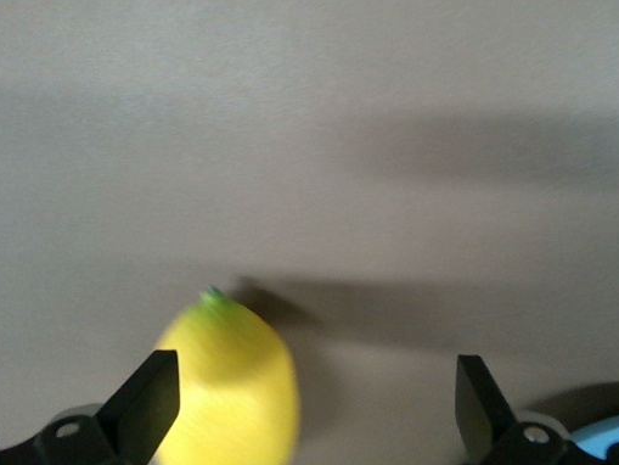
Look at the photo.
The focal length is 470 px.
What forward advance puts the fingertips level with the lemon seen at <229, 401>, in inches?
In the gripper's forward direction, the gap from the tips to the lemon seen at <229, 401> measures 0.8 inches.
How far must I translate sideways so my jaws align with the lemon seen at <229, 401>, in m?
To line the gripper up with the lemon seen at <229, 401>, it needs to move 0.037 meters to the left.
